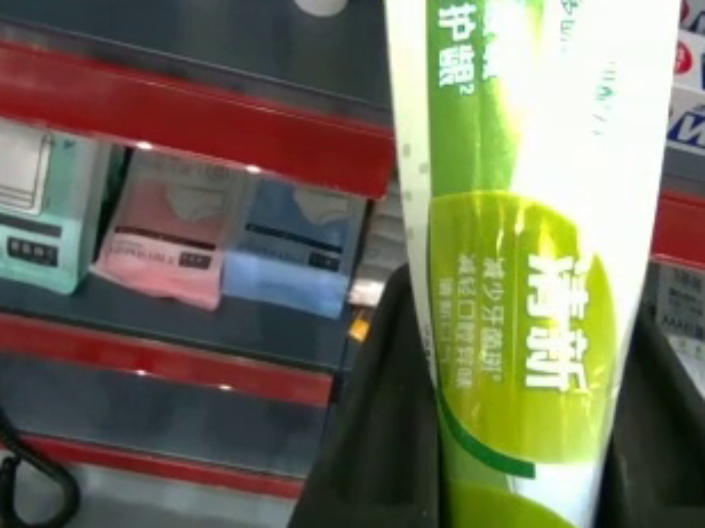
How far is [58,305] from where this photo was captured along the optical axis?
74.8 centimetres

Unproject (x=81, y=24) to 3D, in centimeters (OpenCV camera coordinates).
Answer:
(-12.1, -10.7, 35.9)

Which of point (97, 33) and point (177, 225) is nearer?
point (97, 33)

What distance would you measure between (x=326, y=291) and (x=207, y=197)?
15.1 cm

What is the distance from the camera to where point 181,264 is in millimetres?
743

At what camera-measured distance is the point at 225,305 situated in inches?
30.08

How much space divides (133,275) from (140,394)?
44.4 centimetres

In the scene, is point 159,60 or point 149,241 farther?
point 149,241

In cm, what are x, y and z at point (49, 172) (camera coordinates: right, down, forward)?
(-27.4, -8.1, 72.0)

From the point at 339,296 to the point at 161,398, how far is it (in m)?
0.50

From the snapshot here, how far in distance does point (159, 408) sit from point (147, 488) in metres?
0.15

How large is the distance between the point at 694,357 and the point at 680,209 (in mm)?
386

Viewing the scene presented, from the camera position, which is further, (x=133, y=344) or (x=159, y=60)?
(x=133, y=344)

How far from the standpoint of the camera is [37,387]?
1.13 meters

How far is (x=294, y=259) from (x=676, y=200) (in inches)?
17.44

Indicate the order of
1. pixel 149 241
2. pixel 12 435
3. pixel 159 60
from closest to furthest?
1. pixel 159 60
2. pixel 149 241
3. pixel 12 435

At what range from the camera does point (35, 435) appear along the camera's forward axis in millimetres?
1106

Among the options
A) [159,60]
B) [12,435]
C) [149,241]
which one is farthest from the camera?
[12,435]

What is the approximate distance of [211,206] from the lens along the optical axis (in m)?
0.77

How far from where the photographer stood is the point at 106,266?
2.440 ft

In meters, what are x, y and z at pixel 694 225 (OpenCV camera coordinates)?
(0.174, -0.020, 0.370)

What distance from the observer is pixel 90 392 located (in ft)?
3.72

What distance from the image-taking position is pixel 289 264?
0.75 m
